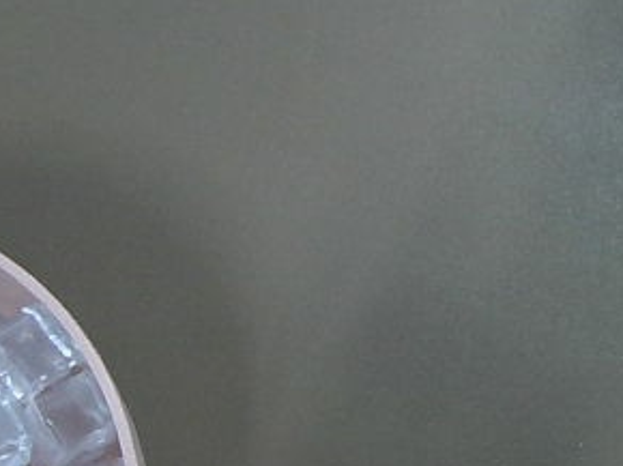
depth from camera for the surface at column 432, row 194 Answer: 38.9 cm
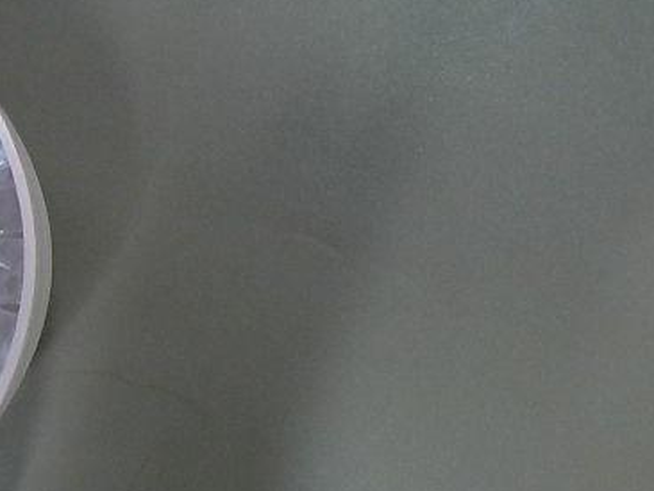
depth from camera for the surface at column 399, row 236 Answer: 35.4 cm
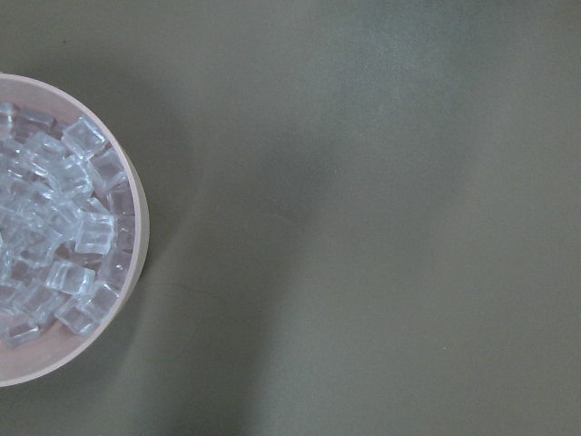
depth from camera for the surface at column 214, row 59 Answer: 36.5 cm
